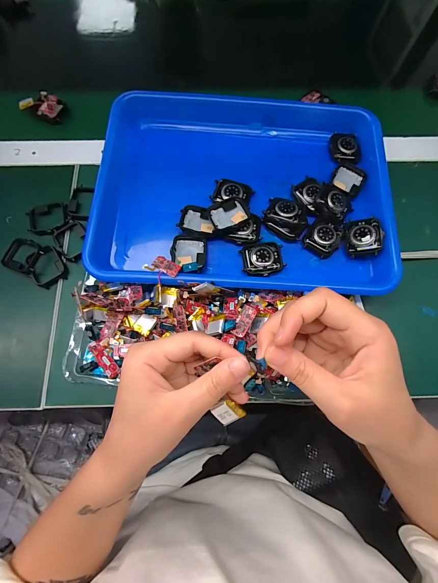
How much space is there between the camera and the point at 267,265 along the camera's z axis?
0.998 feet

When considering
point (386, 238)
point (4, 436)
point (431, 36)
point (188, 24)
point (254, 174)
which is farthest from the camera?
point (431, 36)

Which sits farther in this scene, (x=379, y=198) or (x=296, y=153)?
(x=296, y=153)

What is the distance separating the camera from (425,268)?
1.088ft

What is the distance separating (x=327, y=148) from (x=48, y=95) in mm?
379

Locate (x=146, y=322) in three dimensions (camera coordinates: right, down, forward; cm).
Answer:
(-7.2, 3.1, 28.4)

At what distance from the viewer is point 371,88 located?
1750 millimetres

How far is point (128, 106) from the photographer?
0.339 metres

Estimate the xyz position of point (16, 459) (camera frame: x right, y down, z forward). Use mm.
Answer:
(-529, 438, 746)

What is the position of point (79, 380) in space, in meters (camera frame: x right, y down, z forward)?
(-0.138, 0.088, 0.283)

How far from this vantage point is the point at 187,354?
0.192 m

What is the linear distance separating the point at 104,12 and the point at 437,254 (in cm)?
125.9

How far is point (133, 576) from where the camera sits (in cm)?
20.5

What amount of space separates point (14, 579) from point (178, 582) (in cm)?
14.6

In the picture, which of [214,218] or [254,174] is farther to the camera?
[254,174]

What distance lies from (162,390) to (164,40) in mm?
1319

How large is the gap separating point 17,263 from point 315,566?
395 millimetres

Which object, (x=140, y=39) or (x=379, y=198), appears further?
(x=140, y=39)

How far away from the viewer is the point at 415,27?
4.264ft

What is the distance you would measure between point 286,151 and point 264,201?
0.296 feet

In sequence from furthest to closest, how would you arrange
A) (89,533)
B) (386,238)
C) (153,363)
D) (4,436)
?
1. (4,436)
2. (386,238)
3. (89,533)
4. (153,363)

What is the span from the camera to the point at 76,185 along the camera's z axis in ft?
1.167

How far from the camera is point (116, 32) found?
100.8 cm
